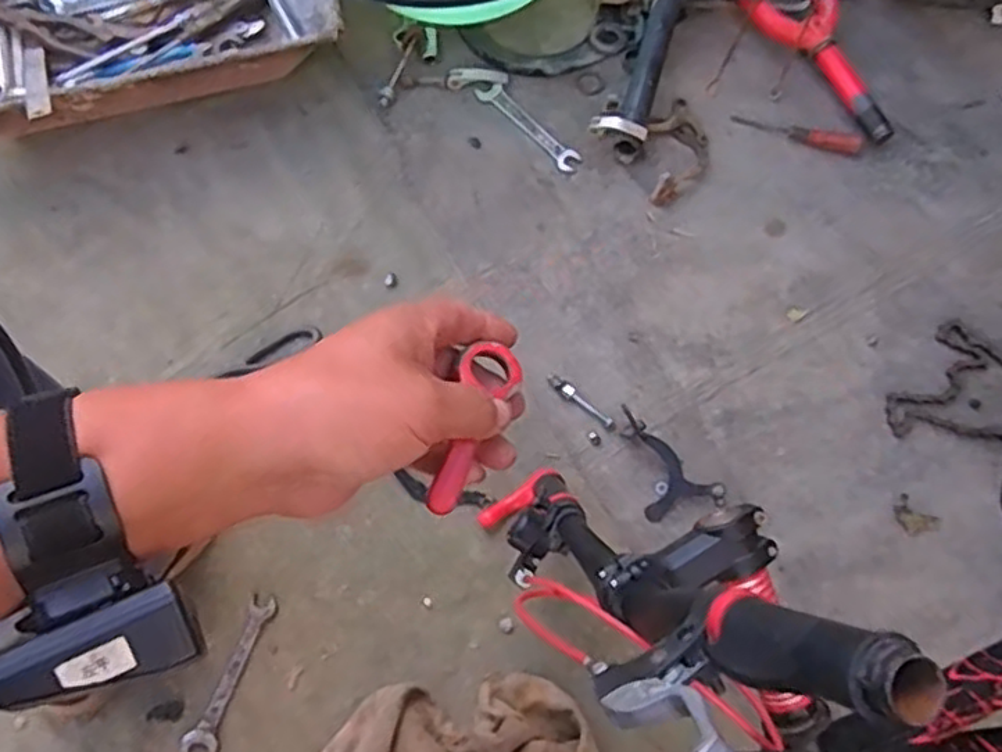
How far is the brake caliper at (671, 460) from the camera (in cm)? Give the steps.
Edge pixels: (623, 403), (653, 522)
Actual span across the line of sight: about 12.1 cm
Apparent span = sqrt((653 - 623)^2 + (522 - 403)^2) = 123 px
Focal length: about 800 px
Depth = focal length * actual span / apparent span = 800 * 12.1 / 123 = 78.7 cm
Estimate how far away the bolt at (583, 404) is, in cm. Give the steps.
Edge pixels: (549, 376), (615, 429)
Actual span across the line of sight: about 8.6 cm
Apparent span = sqrt((615 - 549)^2 + (429 - 376)^2) = 85 px
Depth = focal length * actual span / apparent span = 800 * 8.6 / 85 = 80.9 cm
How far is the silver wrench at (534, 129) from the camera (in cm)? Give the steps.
Edge pixels: (479, 86), (575, 171)
Actual span across the line of sight: about 14.8 cm
Apparent span = sqrt((575 - 479)^2 + (171 - 86)^2) = 128 px
Depth = focal length * actual span / apparent span = 800 * 14.8 / 128 = 92.5 cm
